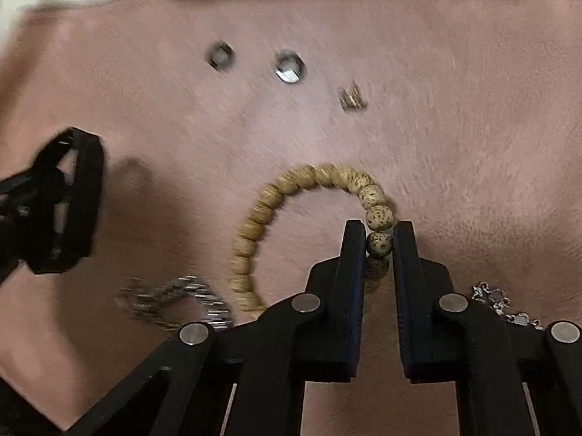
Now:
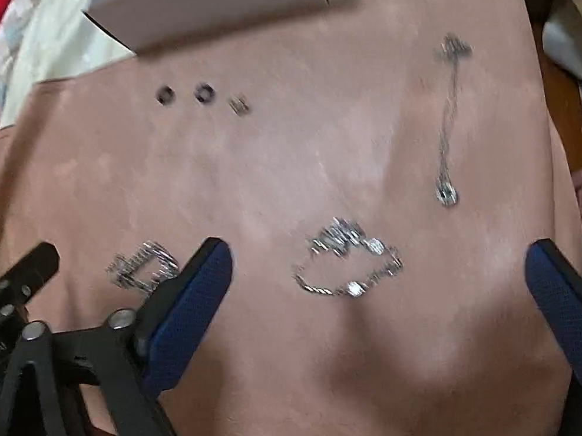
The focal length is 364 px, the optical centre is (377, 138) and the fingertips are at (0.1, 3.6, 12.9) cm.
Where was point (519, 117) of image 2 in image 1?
out of view
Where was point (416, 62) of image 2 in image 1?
out of view
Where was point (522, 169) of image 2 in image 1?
out of view
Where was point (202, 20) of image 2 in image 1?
out of view
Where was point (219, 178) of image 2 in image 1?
[305, 200]
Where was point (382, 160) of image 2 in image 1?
[540, 210]
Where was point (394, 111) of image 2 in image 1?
[559, 147]
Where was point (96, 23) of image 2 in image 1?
out of view
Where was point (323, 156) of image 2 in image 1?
[466, 192]
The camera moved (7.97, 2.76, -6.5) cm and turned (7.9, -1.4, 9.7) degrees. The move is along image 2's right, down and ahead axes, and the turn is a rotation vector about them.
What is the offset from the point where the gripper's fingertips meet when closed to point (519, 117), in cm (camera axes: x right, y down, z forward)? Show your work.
Match in image 1: out of view, so can't triangulate
Estimated depth ≈ 20.4 cm
Right of the camera ≈ 8.4 cm
Down from the camera ≈ -1.3 cm
Offset = (right, down, depth) - fingertips = (8.4, -1.3, 20.4) - (0.1, 3.6, 12.9) = (8.3, -4.9, 7.5) cm
Between the fingers? no
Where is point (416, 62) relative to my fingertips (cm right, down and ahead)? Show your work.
Match in image 1: out of view, so can't triangulate
Estimated depth ≈ 22.2 cm
Right of the camera = (x - centre x) · depth / focal length = (416 - 377) · 22.2 / 364 = 2.4 cm
Down from the camera = (y - centre y) · depth / focal length = (62 - 138) · 22.2 / 364 = -4.6 cm
Offset = (right, down, depth) - fingertips = (2.4, -4.6, 22.2) - (0.1, 3.6, 12.9) = (2.3, -8.2, 9.3) cm
Between the fingers? no
